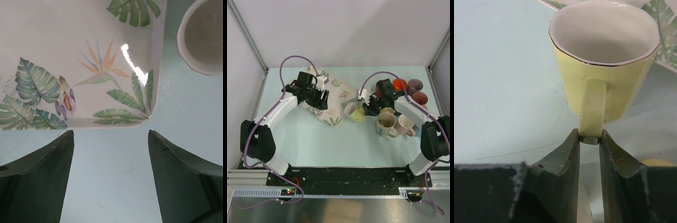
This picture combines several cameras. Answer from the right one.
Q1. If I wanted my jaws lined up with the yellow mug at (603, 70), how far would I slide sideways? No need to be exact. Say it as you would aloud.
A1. Right one centimetre.

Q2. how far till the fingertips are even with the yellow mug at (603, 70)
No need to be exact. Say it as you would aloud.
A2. Two centimetres.

